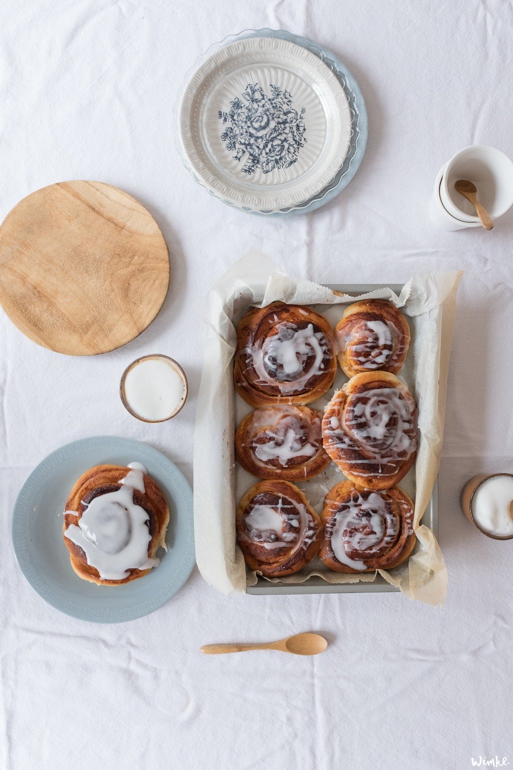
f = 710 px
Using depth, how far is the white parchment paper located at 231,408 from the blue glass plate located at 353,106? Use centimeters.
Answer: 35.0cm
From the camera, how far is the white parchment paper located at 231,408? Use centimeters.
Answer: 73.6cm
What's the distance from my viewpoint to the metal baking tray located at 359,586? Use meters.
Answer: 0.722m
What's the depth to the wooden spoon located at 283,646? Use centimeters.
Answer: 78.0cm
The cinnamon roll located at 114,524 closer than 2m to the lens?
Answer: yes
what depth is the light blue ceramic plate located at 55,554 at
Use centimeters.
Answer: 77.4cm
